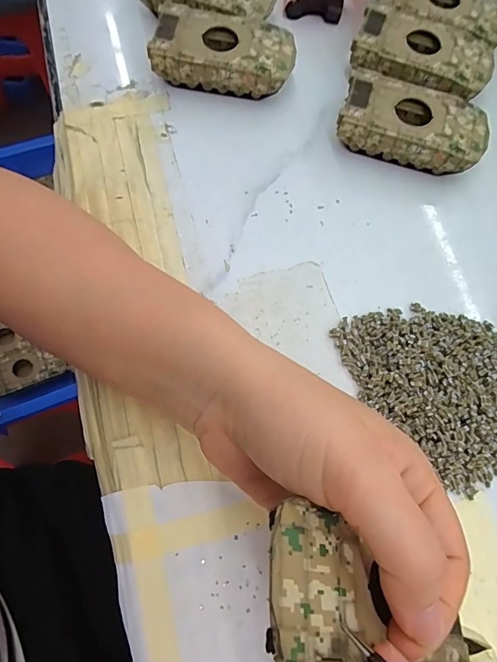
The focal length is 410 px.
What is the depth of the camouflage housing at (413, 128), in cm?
27.9
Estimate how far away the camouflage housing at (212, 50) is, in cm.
29.0
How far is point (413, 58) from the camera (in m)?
0.28
